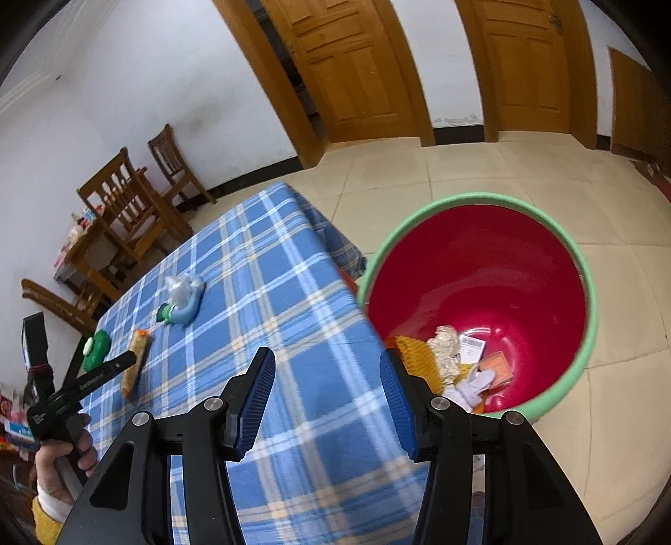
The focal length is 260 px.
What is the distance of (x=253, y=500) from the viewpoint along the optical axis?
0.129m

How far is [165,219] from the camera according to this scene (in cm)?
137.7

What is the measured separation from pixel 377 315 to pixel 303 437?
6.60 inches

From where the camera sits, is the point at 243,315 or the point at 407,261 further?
the point at 407,261

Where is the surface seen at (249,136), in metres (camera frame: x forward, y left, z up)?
(1.670, 0.617, 1.155)

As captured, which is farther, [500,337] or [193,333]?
[500,337]

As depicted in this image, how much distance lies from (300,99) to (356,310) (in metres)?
2.336

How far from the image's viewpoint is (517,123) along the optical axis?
3.969ft

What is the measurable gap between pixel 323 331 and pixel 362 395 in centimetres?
6.2

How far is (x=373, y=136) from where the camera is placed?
175.4 centimetres

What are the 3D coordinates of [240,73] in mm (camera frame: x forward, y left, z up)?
(1228, 604, 1450)

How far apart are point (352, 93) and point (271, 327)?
198.4 cm

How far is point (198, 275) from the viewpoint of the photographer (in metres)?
0.335

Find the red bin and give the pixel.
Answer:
[583,268]

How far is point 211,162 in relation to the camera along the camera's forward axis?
1906 millimetres

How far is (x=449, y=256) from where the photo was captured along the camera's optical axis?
0.313 metres

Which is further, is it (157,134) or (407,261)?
(157,134)

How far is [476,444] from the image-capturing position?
2.40 inches
